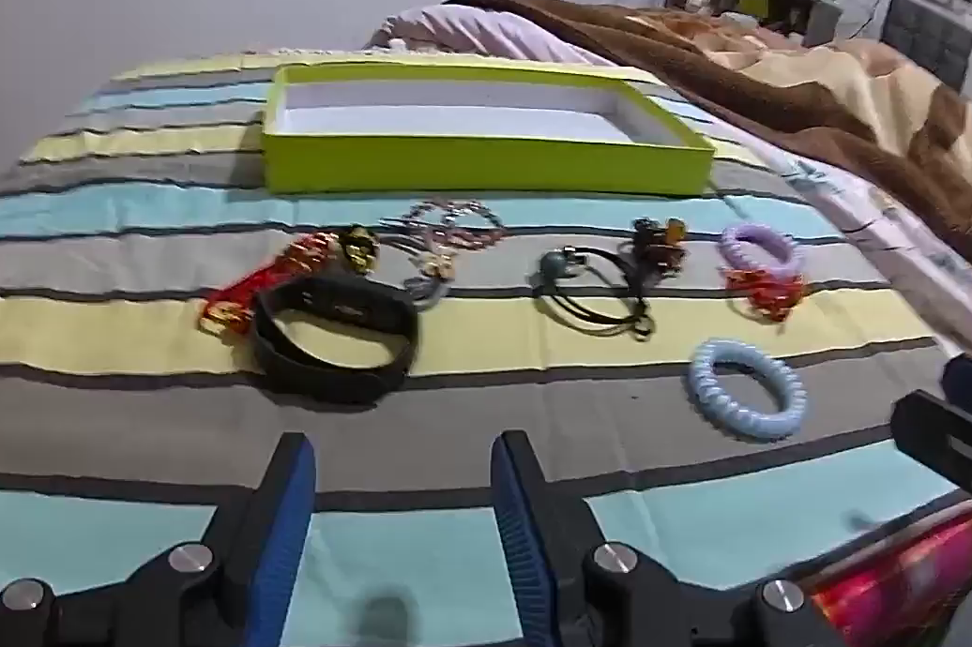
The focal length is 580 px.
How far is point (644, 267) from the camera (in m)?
0.265
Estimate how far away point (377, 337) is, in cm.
22.1
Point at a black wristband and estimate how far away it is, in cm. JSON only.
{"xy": [340, 299], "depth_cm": 22.5}
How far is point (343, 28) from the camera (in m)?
1.444
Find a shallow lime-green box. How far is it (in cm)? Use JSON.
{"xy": [448, 146], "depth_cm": 30.0}
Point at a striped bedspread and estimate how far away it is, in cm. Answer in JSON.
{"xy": [32, 413], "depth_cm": 17.3}
